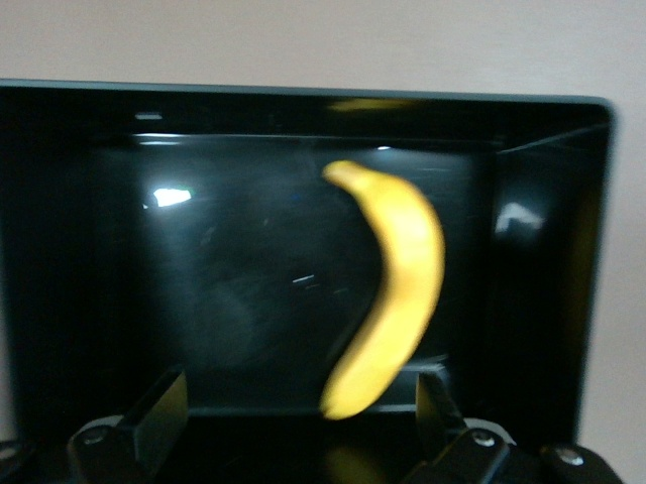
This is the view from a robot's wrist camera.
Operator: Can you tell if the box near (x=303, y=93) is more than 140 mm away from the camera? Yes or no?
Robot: yes
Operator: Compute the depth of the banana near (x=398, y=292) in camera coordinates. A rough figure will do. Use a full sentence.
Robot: The camera sees the banana near (x=398, y=292) at a depth of 26 cm.
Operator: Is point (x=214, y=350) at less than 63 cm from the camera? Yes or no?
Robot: yes
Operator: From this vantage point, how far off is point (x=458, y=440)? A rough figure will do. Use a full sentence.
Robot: In this image, the depth of point (x=458, y=440) is roughly 11 cm.
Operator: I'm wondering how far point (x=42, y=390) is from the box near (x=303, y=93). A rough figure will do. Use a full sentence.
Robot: Between the box near (x=303, y=93) and point (x=42, y=390), the distance is 22 cm.
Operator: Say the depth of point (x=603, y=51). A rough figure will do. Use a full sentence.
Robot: The estimated depth of point (x=603, y=51) from the camera is 29 cm.
